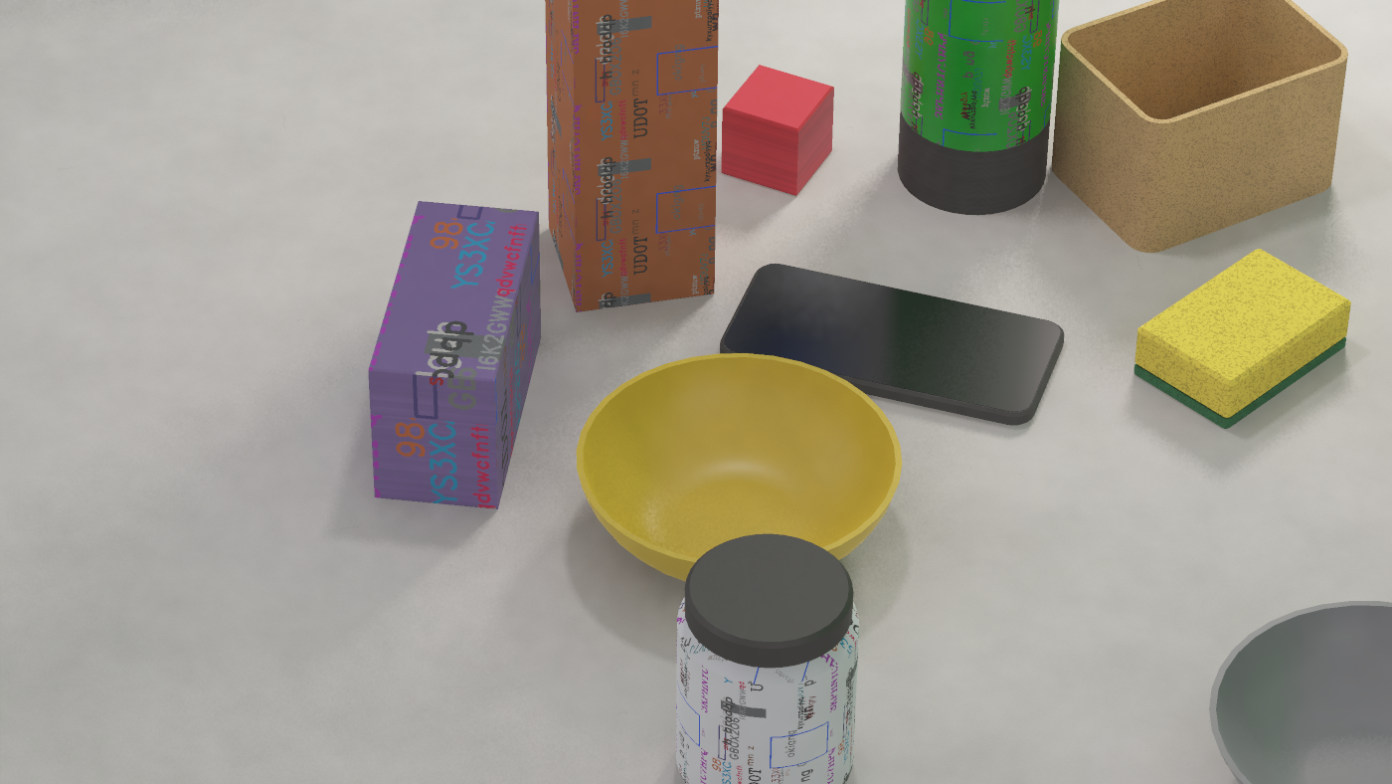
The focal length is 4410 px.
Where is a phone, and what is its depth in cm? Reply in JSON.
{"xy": [899, 342], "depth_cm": 213.1}
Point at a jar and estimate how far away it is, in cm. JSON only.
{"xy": [767, 665], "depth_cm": 183.4}
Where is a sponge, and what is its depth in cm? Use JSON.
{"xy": [1242, 337], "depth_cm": 210.3}
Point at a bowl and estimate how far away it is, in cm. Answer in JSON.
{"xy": [736, 458], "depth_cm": 206.8}
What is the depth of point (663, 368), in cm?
205.9
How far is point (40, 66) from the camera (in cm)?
231.3
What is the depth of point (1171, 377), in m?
2.106
